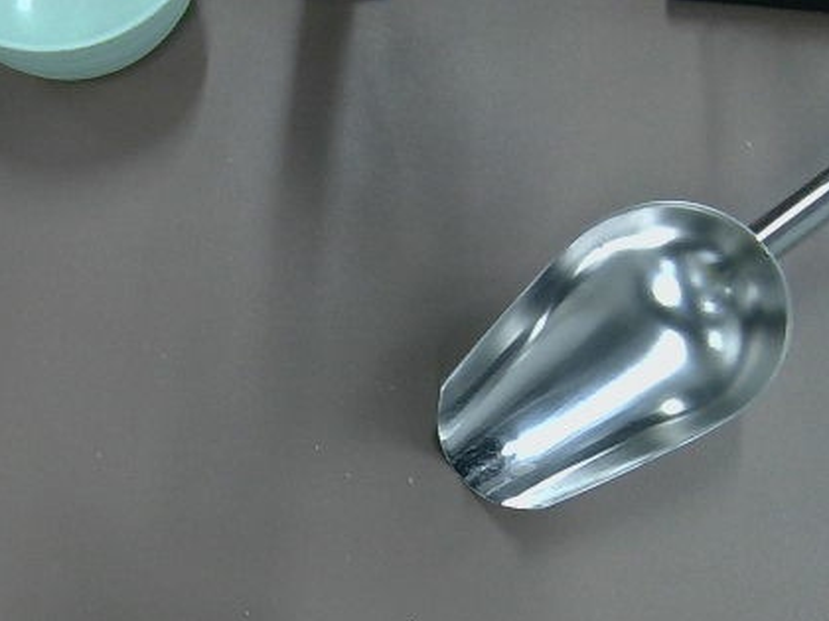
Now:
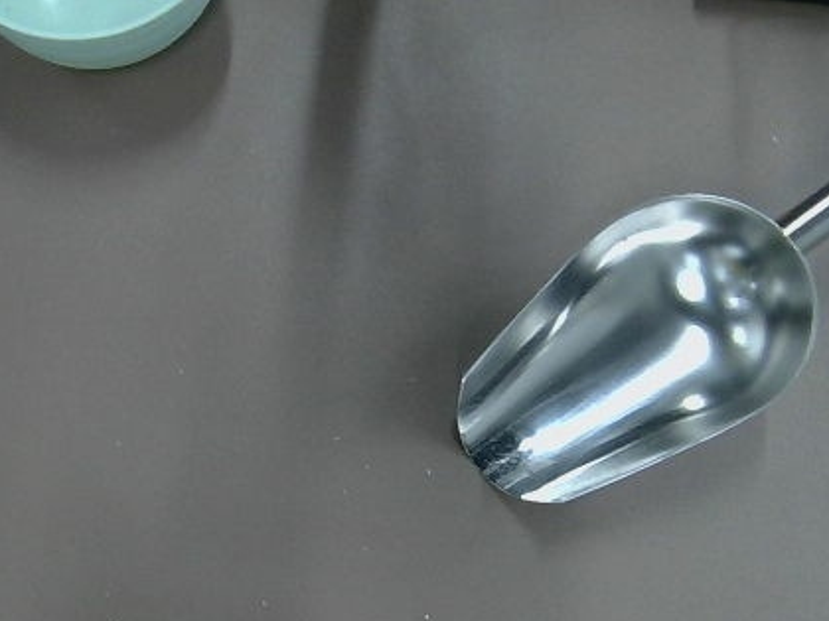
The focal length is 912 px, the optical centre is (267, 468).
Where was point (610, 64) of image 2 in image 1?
[585, 70]
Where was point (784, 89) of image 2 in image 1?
[756, 94]
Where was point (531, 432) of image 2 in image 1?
[512, 437]
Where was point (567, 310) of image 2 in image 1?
[546, 315]
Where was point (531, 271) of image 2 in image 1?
[509, 277]
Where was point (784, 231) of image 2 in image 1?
[757, 237]
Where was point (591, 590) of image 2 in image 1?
[572, 594]
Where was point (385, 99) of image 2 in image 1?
[362, 107]
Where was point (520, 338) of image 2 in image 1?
[500, 343]
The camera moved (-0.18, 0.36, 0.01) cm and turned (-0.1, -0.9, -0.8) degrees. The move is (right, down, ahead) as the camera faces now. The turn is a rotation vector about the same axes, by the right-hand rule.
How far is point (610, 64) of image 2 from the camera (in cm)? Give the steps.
In image 1: (585, 70)
Lens distortion: small
Corrected for the turn = (585, 70) rotated by (0.1, 0.9, 0.8) degrees = (607, 70)
Shift in y = 70 - 64 = 6 px, too small to triangulate
Depth ≈ 43.1 cm
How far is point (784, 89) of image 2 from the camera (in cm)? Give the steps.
In image 1: (756, 94)
Lens distortion: small
Corrected for the turn = (756, 94) rotated by (0.1, 0.9, 0.8) degrees = (780, 96)
Shift in y = 96 - 89 = 7 px, too small to triangulate
Depth ≈ 42.2 cm
